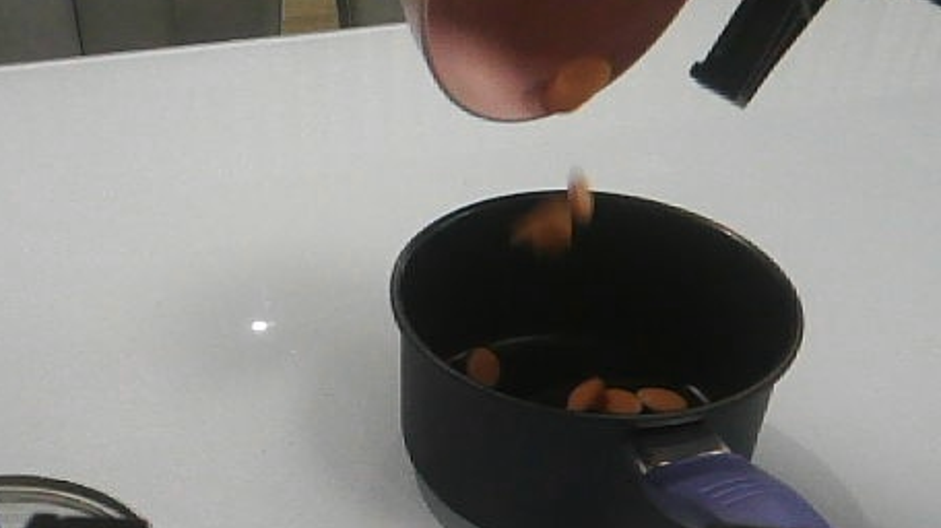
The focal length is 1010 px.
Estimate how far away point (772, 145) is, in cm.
72.4
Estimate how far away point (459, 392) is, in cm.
38.3
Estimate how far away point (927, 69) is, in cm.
83.7
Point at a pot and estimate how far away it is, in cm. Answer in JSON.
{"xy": [661, 298], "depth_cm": 48.0}
